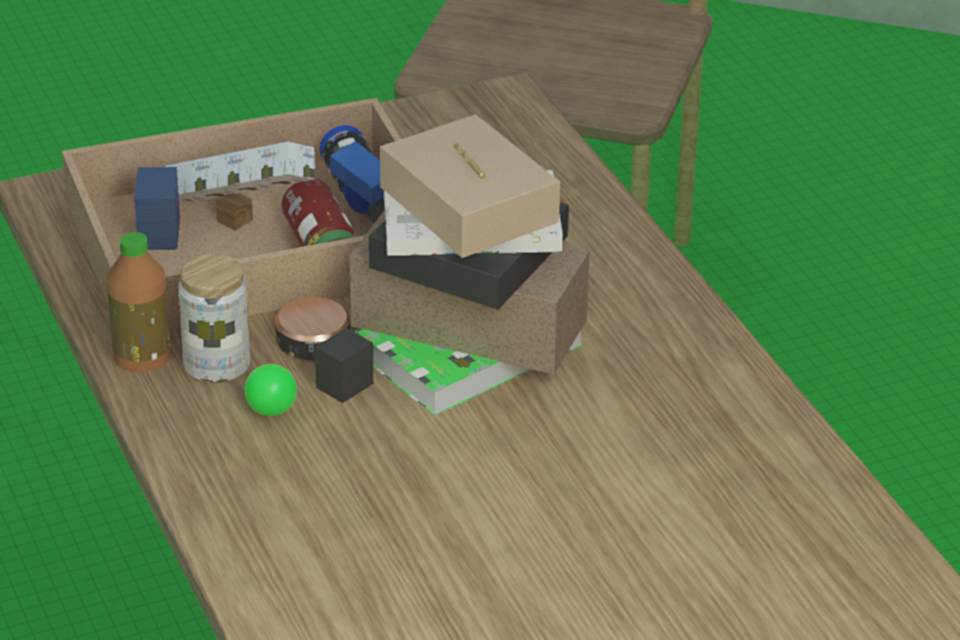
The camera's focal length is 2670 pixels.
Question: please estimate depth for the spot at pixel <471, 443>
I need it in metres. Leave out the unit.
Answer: 2.91

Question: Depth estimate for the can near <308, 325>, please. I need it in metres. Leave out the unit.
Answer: 3.02

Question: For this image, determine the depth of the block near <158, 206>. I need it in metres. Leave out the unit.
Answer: 3.16

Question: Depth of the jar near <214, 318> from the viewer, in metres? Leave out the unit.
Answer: 2.93

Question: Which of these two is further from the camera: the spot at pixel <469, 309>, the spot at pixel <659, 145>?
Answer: spot at pixel <659, 145>

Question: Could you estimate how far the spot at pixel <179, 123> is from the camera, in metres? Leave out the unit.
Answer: 5.00

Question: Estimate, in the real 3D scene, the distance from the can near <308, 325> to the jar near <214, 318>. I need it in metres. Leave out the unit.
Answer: 0.13

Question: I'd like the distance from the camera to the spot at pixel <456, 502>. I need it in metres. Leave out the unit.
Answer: 2.83

